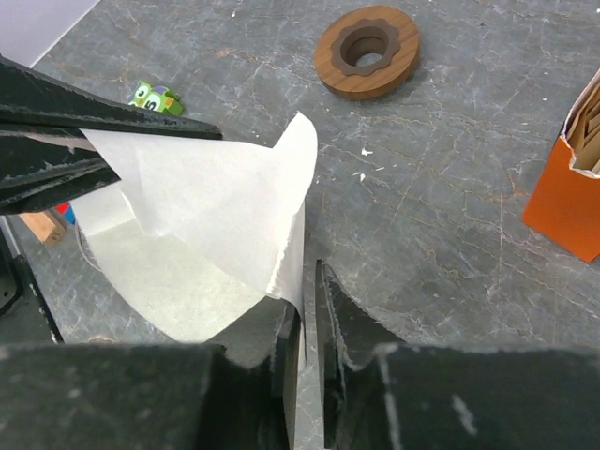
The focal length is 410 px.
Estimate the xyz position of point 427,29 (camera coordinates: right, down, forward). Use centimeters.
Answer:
(12.6, -19.2, 39.3)

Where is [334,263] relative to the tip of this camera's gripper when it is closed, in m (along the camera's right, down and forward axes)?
(0.027, 0.016, 0.199)

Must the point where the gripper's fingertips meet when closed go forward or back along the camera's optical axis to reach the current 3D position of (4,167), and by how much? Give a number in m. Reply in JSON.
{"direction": "back", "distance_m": 0.046}

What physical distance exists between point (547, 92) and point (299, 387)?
12.60 inches

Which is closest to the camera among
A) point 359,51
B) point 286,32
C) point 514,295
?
point 514,295

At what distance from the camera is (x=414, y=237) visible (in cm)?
33.2

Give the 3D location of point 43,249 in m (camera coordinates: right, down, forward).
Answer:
(-0.296, 0.029, 0.475)

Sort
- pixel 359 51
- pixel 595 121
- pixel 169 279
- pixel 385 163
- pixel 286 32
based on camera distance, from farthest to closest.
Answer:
pixel 286 32, pixel 359 51, pixel 385 163, pixel 595 121, pixel 169 279

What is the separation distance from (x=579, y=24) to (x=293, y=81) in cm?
26.5

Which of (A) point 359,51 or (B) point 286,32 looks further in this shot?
(B) point 286,32

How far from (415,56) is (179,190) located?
30.6 cm

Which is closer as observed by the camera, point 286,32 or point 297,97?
point 297,97

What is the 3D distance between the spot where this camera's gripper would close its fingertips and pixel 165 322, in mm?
57

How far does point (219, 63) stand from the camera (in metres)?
0.48

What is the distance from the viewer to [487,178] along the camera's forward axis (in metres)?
0.33

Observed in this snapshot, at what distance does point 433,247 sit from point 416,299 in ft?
0.14

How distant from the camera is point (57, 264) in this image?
0.46 m

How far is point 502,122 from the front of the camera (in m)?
0.34

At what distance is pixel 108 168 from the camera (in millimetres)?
152

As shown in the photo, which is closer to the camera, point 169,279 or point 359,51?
point 169,279

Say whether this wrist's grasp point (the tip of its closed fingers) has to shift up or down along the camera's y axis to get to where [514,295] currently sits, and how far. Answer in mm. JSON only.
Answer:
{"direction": "down", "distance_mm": 35}

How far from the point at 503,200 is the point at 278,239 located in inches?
10.03

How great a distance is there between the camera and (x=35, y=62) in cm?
61.9

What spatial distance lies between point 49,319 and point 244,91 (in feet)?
1.06

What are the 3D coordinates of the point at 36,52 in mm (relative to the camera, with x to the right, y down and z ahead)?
(-399, -260, 622)

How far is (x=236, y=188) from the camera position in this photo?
13.3cm

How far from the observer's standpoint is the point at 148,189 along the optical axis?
0.13m
